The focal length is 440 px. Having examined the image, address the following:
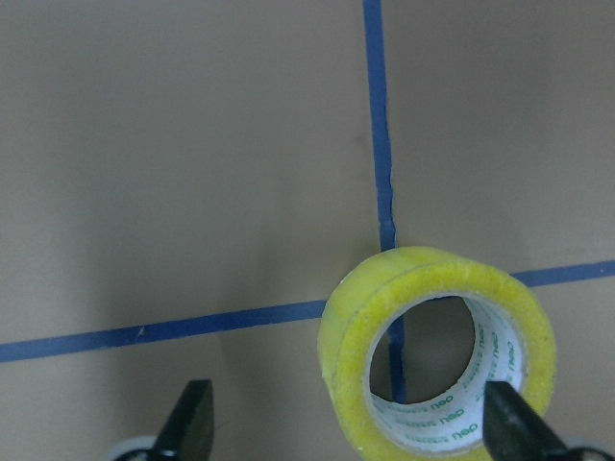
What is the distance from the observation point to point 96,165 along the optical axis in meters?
0.224

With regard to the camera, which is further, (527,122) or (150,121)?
(527,122)

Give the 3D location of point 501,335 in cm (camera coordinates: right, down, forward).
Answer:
(9.6, 5.4, 22.4)

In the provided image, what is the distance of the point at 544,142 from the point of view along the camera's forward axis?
249 mm

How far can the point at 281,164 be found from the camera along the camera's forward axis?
234 mm

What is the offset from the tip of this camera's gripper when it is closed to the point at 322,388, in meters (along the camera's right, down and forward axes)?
(-0.006, 0.031, 0.090)

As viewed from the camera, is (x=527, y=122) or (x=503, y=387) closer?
(x=503, y=387)

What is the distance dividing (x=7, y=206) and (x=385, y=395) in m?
0.224

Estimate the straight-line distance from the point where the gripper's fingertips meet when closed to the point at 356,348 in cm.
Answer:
3.7

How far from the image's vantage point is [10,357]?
0.752 ft

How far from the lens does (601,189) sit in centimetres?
25.6

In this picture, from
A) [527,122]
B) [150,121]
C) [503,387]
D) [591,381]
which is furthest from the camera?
[591,381]

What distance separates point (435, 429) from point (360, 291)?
3.48 inches

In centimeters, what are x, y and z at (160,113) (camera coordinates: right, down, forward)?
(-7.6, -5.9, 22.5)

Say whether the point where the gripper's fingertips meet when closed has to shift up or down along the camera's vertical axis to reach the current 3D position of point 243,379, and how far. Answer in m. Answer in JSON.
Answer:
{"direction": "down", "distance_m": 0.024}

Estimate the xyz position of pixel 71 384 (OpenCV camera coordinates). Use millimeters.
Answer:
(-127, 82, 235)

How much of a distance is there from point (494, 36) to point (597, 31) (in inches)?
2.38

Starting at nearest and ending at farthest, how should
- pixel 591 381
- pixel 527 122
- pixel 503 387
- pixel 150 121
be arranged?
pixel 503 387
pixel 150 121
pixel 527 122
pixel 591 381

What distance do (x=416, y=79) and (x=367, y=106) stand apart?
0.099 ft

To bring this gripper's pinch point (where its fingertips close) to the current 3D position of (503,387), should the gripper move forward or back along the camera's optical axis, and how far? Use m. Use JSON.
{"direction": "back", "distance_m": 0.023}

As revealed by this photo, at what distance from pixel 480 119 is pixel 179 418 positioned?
0.210 m

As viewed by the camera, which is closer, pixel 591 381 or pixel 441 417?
pixel 441 417

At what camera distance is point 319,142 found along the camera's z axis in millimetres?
234

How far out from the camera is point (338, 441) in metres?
0.255

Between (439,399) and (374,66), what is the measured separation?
19.0cm

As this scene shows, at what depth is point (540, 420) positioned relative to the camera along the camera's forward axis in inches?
4.68

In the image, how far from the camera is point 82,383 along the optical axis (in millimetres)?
235
